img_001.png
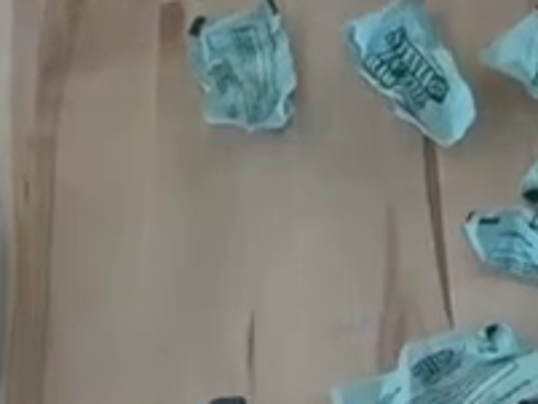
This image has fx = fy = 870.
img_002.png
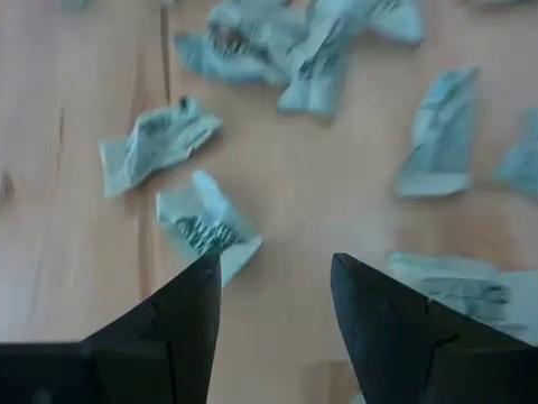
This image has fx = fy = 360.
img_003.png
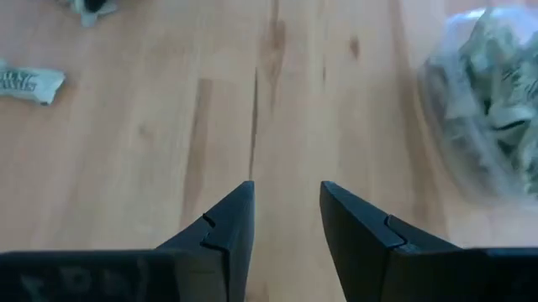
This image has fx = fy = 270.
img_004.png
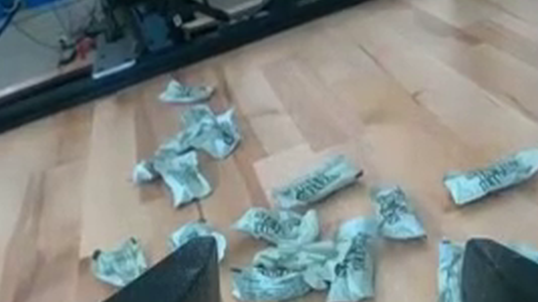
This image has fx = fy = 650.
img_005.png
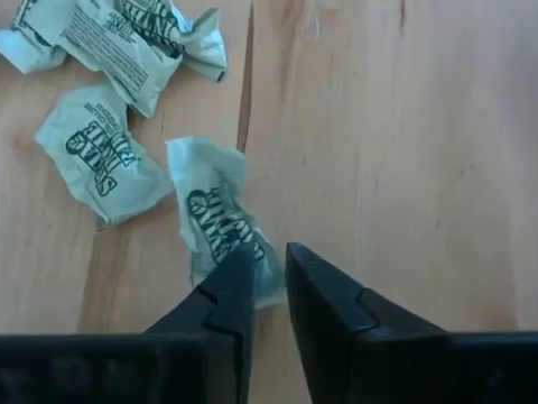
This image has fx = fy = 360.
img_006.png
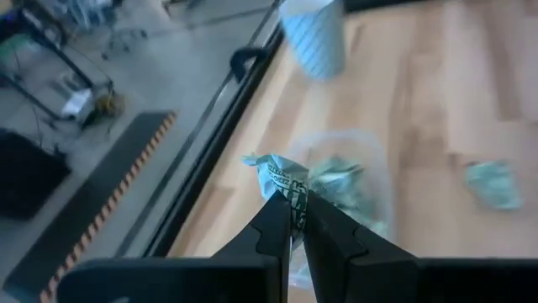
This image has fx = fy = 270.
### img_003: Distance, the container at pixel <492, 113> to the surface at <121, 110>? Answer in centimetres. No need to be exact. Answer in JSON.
{"answer_cm": 26}

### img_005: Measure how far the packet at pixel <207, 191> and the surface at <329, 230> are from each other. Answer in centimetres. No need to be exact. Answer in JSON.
{"answer_cm": 4}

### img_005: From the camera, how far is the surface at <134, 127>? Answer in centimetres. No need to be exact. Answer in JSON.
{"answer_cm": 12}

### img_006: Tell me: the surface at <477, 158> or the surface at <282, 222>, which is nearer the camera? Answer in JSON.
{"answer": "surface at <282, 222>"}

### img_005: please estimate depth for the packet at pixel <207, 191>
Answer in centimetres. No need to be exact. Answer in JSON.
{"answer_cm": 10}

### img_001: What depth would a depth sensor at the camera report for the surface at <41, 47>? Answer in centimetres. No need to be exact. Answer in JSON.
{"answer_cm": 31}

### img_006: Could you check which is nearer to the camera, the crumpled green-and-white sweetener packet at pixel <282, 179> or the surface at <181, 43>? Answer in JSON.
{"answer": "crumpled green-and-white sweetener packet at pixel <282, 179>"}

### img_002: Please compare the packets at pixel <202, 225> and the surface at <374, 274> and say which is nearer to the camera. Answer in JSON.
{"answer": "surface at <374, 274>"}

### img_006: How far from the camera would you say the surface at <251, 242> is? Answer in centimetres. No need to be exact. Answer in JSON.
{"answer_cm": 6}

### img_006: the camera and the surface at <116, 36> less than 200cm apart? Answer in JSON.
{"answer": false}

